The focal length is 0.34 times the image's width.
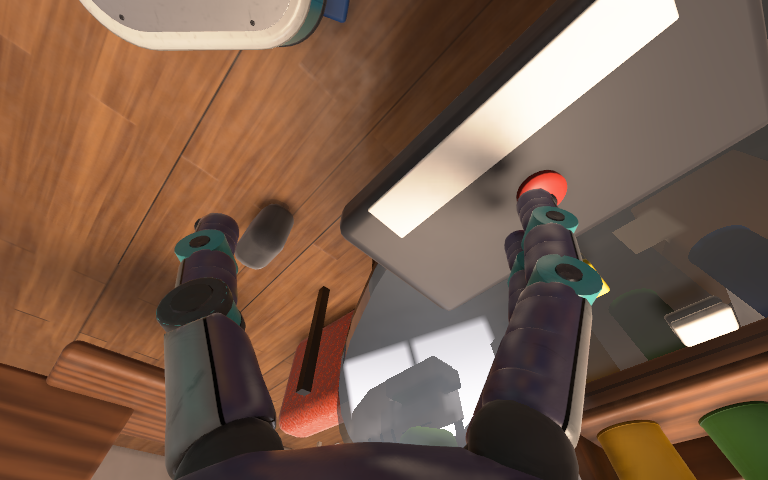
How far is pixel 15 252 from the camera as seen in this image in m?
1.152

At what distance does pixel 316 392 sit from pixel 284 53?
1178mm

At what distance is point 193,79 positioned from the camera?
796 mm

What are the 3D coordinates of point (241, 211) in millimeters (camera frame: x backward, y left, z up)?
(-1053, 527, 105)

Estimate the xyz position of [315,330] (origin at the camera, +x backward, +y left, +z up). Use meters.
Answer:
(-1.107, 0.266, -0.352)

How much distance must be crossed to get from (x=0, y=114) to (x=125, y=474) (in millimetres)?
2925

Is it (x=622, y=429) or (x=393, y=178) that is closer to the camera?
(x=393, y=178)

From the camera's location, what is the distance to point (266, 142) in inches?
35.56

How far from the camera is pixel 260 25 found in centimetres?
52.8

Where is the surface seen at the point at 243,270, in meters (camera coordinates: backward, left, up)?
(-1.230, 0.607, -0.132)

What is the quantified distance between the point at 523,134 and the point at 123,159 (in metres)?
1.237

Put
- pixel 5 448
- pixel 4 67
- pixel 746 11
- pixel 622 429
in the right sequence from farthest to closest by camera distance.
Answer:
1. pixel 4 67
2. pixel 5 448
3. pixel 622 429
4. pixel 746 11

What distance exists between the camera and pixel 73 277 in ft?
4.067

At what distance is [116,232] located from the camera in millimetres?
1101

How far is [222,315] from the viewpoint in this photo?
0.238 ft

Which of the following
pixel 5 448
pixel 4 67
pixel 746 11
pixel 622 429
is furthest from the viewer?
pixel 4 67

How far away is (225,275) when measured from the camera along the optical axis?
0.288 feet

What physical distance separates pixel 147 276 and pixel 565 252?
1.598 meters

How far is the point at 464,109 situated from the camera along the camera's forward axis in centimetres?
11.8

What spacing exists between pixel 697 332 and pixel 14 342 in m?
2.613

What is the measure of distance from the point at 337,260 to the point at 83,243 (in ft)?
3.289

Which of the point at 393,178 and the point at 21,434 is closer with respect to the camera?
the point at 393,178

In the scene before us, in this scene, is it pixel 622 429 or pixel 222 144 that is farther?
pixel 222 144
